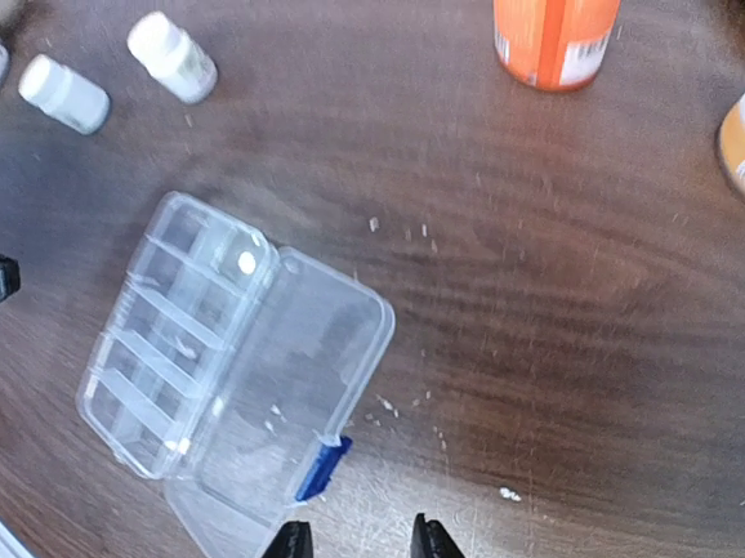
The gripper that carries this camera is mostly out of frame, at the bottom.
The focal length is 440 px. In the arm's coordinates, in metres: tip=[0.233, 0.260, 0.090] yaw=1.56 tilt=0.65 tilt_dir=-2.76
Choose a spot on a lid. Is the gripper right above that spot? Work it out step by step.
Lid: pixel (237, 353)
Where the gripper would land: (416, 475)
Error right in the picture ≈ -0.080 m
Error up in the picture ≈ 0.052 m
Picture right, in the arm's axes = (cos(yaw), sin(yaw)) = (cos(1.56), sin(1.56)) = (0.011, 1.000)
Picture up, in the arm's axes = (-sin(yaw), cos(yaw)) = (-1.000, 0.011)
Move = error right × picture right + error up × picture up = -0.080 × (0.011, 1.000) + 0.052 × (-1.000, 0.011) = (-0.053, -0.079) m
New position = tip + move = (0.233, 0.260) + (-0.053, -0.079) = (0.180, 0.181) m
Distance to move = √((-0.053)² + (-0.079)²) = 0.095 m
Lined up (within 0.02 m)? 0.095 ≥ 0.02, so no
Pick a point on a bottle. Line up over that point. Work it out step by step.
Bottle: pixel (552, 41)
Where the gripper would land: (416, 475)
Error right in the picture ≈ 0.069 m
Error up in the picture ≈ 0.161 m
Picture right, in the arm's axes = (cos(yaw), sin(yaw)) = (cos(1.56), sin(1.56)) = (0.011, 1.000)
Picture up, in the arm's axes = (-sin(yaw), cos(yaw)) = (-1.000, 0.011)
Move = error right × picture right + error up × picture up = 0.069 × (0.011, 1.000) + 0.161 × (-1.000, 0.011) = (-0.160, 0.071) m
New position = tip + move = (0.233, 0.260) + (-0.160, 0.071) = (0.073, 0.331) m
Distance to move = √((-0.160)² + 0.071²) = 0.175 m
Lined up already (within 0.02 m)? 0.175 ≥ 0.02, so no
